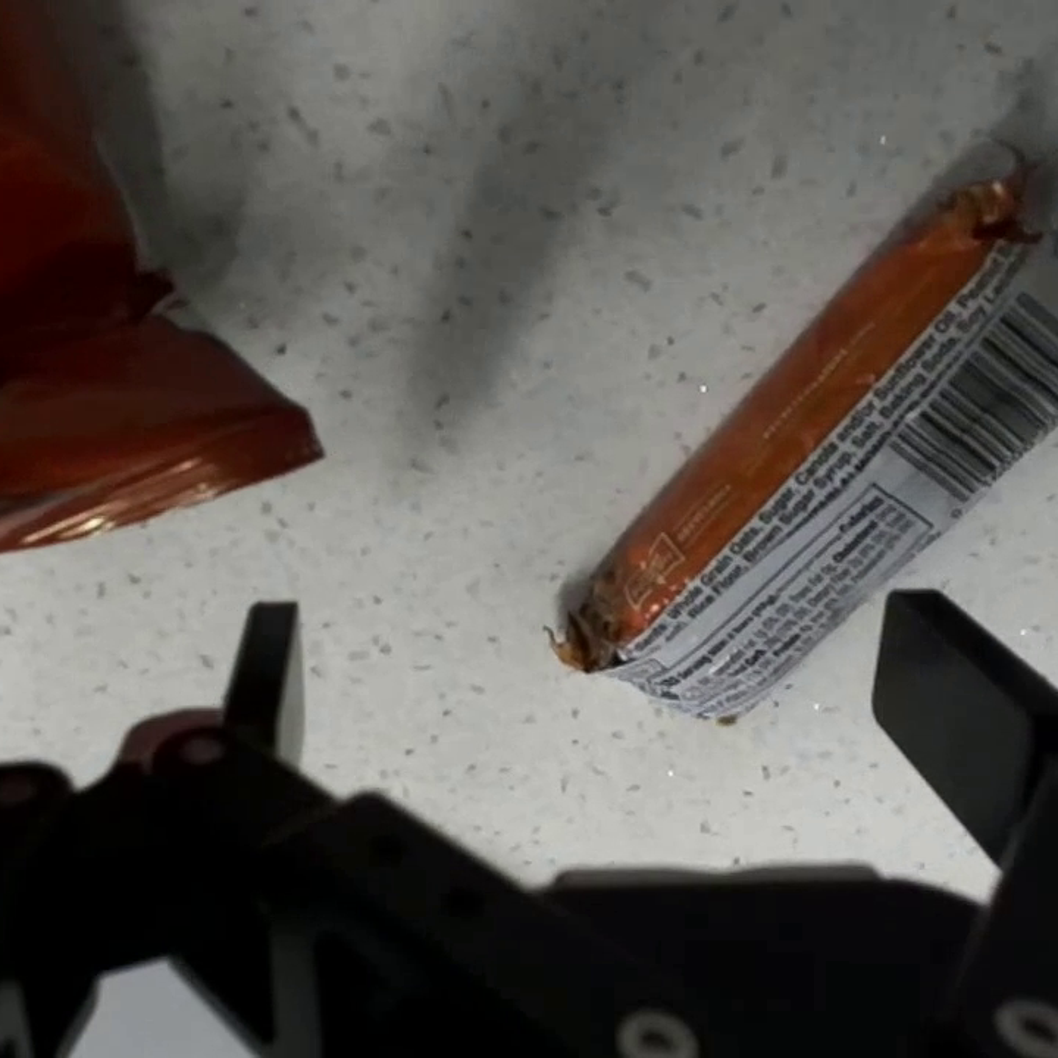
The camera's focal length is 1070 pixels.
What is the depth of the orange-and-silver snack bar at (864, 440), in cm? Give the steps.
Physical span ≈ 4.2 cm
Edges: (779, 359), (953, 525)
Span in the image = sqrt((953 - 779)^2 + (525 - 359)^2) = 240 px
Distance = focal length * physical span / span in the image = 1070 * 4.2 / 240 = 18.7 cm
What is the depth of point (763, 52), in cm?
17.4
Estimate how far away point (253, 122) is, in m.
0.17
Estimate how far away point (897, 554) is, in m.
0.19
